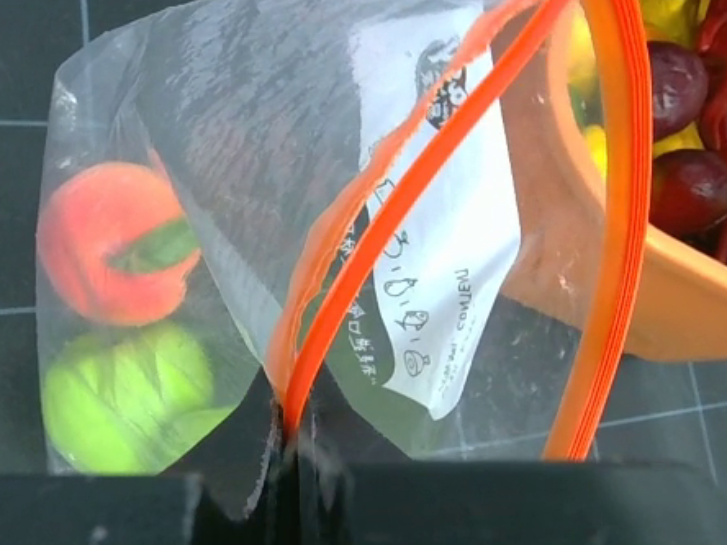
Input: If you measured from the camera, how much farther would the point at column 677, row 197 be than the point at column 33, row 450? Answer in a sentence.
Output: The gap is 3.0 in.
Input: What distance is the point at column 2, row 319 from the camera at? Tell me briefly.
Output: 12.7 in, roughly.
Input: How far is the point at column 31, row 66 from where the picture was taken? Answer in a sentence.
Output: It's 14.2 in away.
